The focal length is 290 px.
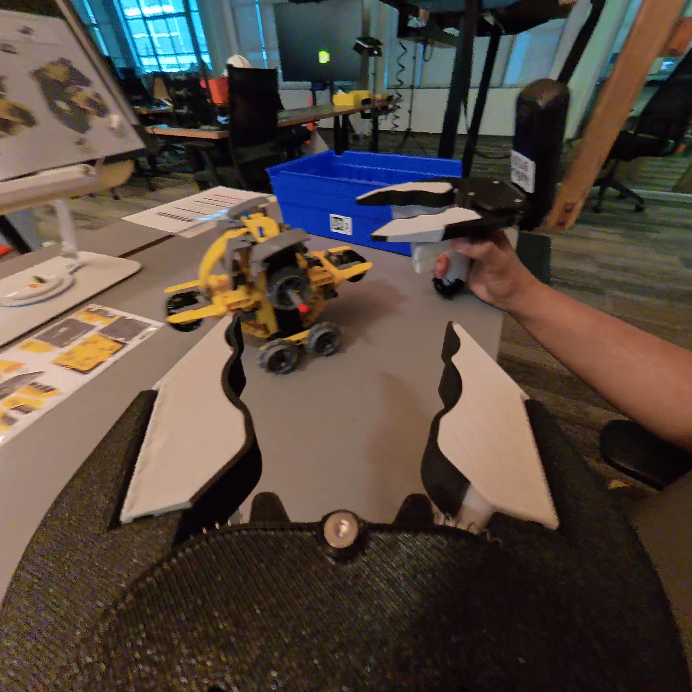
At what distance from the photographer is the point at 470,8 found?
1093mm

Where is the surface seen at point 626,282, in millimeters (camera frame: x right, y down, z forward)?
(1728, -392, 1791)

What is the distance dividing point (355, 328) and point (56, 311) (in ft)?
1.253

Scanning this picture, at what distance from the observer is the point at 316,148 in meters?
2.985

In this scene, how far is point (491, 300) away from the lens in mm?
361

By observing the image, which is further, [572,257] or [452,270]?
[572,257]

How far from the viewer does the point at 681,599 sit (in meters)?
0.169

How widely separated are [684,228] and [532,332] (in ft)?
11.102

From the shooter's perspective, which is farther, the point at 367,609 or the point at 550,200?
the point at 550,200

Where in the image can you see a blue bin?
[359,187]

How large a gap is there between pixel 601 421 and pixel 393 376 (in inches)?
48.84

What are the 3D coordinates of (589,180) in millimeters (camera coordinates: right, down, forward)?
(1768, -1207, 2111)

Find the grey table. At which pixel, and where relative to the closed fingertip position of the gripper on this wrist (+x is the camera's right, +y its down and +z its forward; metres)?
(337, 430), offset (-0.007, 0.085, 0.090)

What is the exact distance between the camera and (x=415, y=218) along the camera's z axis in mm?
271

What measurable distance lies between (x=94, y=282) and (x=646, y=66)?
294.1 cm

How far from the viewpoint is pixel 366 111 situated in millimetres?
3919

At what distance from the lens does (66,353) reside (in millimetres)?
318

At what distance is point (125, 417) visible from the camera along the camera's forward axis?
0.079 meters
